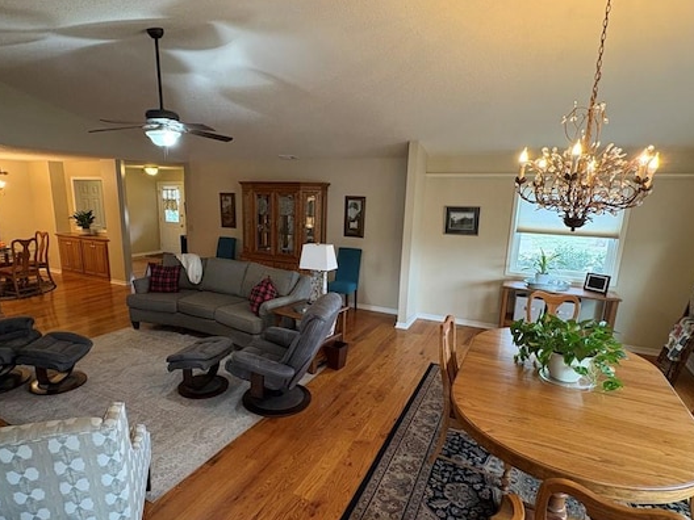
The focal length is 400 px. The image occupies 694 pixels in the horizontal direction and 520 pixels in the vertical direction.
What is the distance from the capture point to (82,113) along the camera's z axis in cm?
539

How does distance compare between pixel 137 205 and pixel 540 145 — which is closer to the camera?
pixel 540 145

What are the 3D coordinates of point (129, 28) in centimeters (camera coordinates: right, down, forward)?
(-172, -182, 311)

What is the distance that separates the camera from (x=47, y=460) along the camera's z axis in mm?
1345

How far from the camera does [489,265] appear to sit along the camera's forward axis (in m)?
5.58

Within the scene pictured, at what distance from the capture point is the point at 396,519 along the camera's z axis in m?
2.21

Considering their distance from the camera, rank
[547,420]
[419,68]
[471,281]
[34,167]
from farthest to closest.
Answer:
[34,167], [471,281], [419,68], [547,420]

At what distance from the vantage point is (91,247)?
7.59 m

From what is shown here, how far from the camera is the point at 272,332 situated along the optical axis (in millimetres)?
3758

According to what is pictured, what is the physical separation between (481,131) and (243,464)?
4176mm

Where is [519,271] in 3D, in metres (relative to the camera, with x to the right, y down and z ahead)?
(2.29, 0.16, 5.47)

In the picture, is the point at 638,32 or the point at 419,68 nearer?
the point at 638,32

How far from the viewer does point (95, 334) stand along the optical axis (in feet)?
15.6

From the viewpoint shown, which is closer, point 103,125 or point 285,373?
point 285,373

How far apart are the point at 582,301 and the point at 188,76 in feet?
17.2

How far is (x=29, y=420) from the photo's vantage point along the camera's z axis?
2909mm

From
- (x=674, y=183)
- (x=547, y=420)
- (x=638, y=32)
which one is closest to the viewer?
(x=547, y=420)

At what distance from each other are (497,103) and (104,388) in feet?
15.0

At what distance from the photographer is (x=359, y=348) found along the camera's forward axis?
4.75 m

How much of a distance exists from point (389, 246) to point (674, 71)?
11.9ft

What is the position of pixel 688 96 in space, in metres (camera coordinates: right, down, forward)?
(2.88, -1.38, 3.66)

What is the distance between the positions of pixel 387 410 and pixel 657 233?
12.6 feet

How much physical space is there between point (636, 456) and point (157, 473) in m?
2.60
